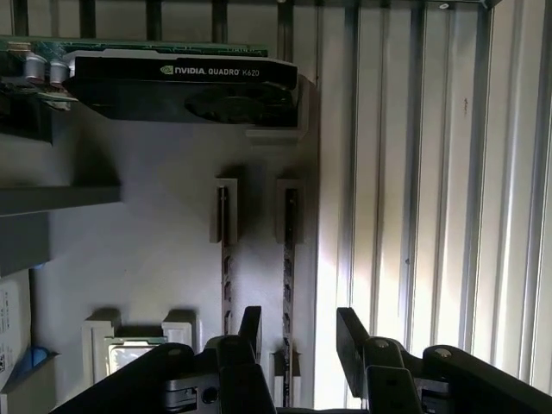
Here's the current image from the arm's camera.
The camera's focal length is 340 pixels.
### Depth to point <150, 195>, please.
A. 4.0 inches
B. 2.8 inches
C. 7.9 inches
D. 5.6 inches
C. 7.9 inches

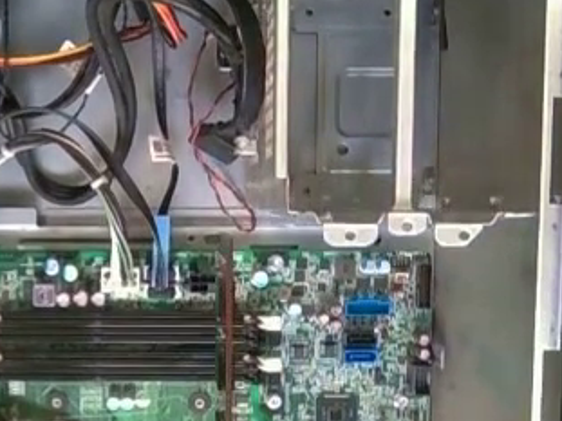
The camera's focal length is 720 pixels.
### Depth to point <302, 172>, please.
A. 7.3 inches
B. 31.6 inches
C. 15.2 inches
C. 15.2 inches

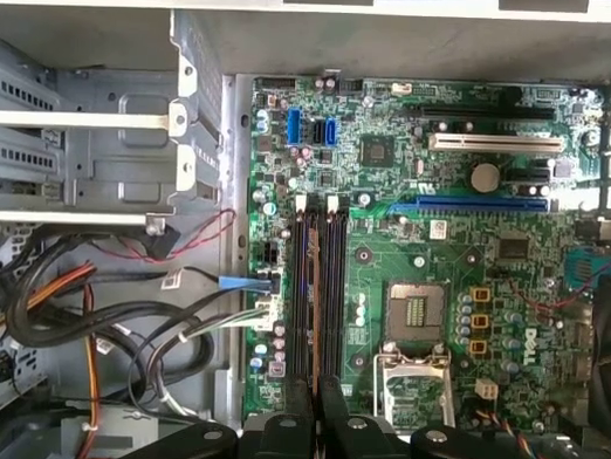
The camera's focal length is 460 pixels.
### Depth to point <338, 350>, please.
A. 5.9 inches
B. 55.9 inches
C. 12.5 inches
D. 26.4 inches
C. 12.5 inches

